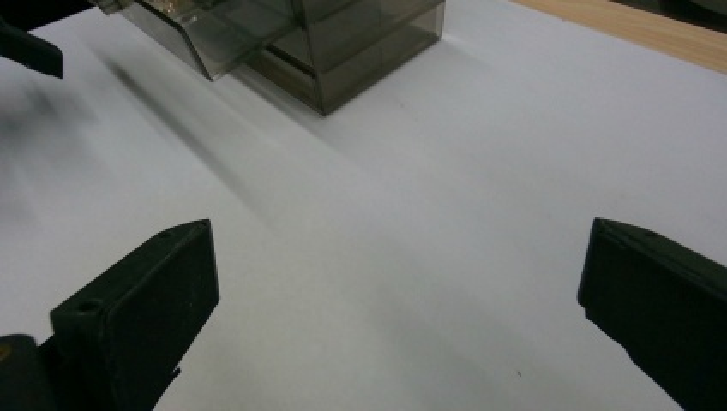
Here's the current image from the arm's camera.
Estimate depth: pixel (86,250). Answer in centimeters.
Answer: 22.0 cm.
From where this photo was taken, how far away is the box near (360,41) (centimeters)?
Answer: 25.3 cm.
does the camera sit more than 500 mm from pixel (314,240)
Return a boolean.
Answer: False
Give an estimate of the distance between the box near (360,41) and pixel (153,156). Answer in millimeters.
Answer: 167 mm.
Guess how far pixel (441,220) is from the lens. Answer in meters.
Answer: 0.212 m.
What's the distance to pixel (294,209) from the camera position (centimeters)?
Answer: 22.5 cm.
